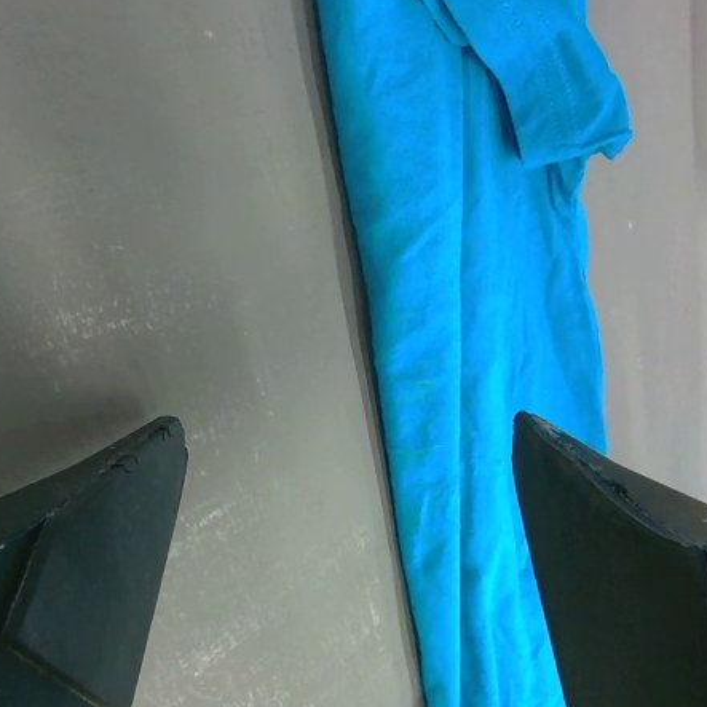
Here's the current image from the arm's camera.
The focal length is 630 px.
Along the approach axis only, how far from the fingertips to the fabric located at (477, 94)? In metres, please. 0.120 m
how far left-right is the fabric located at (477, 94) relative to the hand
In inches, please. Right: 1.7 in
